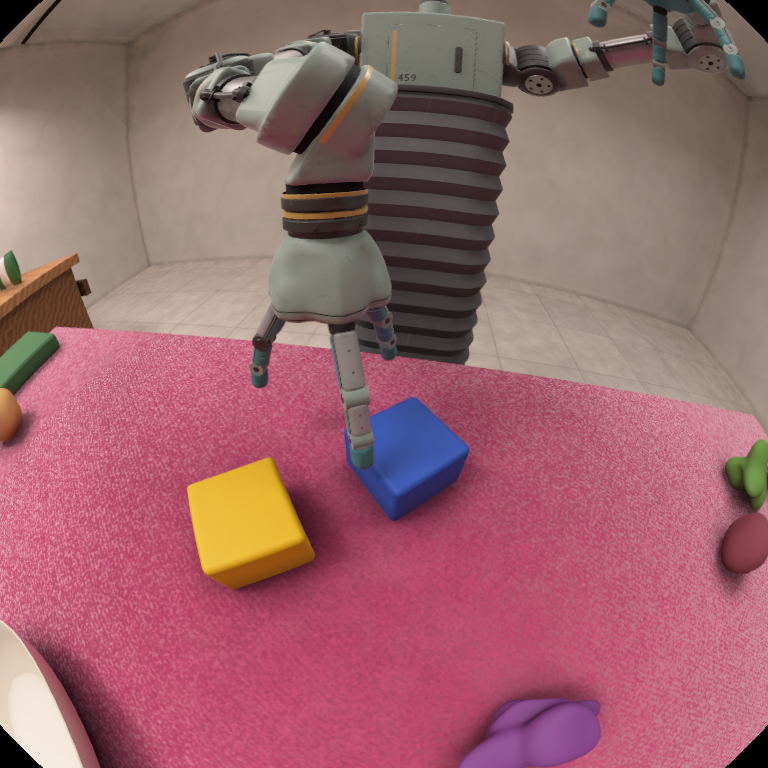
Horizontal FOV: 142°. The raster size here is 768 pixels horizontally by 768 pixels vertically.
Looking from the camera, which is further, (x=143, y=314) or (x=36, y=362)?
(x=143, y=314)

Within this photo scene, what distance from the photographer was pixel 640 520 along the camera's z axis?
0.857 feet

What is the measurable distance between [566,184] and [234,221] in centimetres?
352.6

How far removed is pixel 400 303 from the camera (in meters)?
0.616

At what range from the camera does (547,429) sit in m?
0.377

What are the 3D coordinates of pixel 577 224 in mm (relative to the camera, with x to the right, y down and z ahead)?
(1937, -1597, 2390)

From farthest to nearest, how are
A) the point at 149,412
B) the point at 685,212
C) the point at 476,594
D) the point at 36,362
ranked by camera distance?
the point at 685,212 → the point at 36,362 → the point at 149,412 → the point at 476,594

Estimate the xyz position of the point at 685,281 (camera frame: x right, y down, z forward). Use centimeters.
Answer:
(367.4, -124.9, 233.8)

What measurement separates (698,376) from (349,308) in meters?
3.493

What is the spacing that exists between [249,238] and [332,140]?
3614mm

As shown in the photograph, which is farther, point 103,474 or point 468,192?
point 468,192

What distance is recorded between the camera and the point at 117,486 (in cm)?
26.9

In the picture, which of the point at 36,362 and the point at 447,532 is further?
the point at 36,362

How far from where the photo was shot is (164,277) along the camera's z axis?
9.624ft

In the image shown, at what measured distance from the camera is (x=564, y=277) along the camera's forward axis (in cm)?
278.8

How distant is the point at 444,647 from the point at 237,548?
18.6 centimetres

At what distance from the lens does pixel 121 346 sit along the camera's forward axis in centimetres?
49.3

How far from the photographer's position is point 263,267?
295.5 cm

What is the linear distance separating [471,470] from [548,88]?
0.722 m

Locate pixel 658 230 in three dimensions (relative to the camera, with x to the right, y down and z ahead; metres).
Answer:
(2.981, -1.667, 2.118)

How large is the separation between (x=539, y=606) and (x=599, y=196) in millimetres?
3443

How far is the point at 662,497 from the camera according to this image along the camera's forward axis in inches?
11.02

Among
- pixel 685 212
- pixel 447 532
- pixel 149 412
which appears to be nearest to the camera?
pixel 447 532
